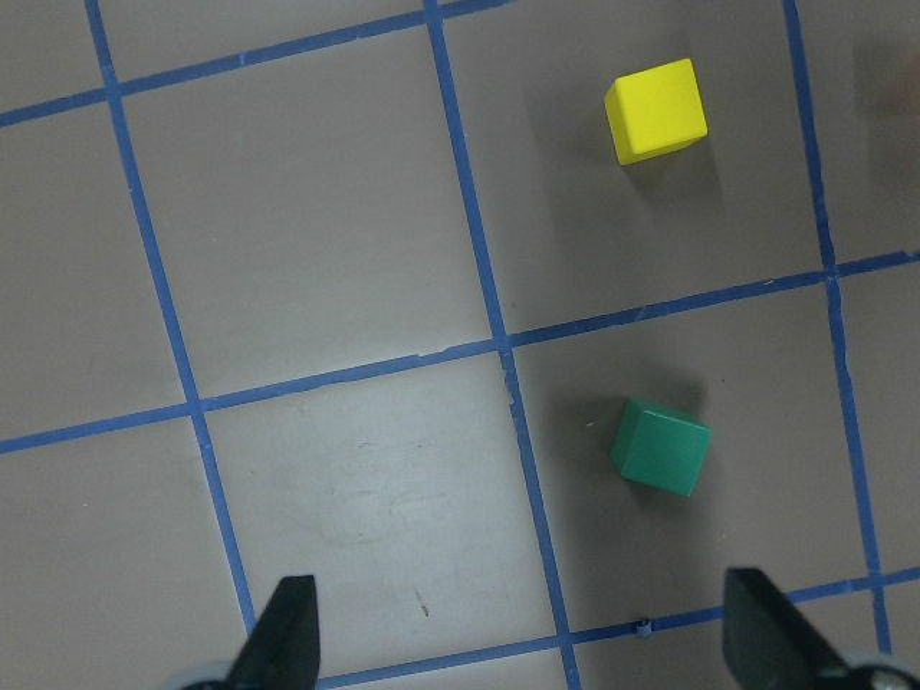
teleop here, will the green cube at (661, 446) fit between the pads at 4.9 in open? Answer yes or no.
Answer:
Yes
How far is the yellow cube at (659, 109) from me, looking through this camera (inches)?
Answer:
17 in
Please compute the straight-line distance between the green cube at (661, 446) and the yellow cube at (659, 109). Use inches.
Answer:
9 in
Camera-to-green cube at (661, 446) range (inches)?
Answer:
18 in
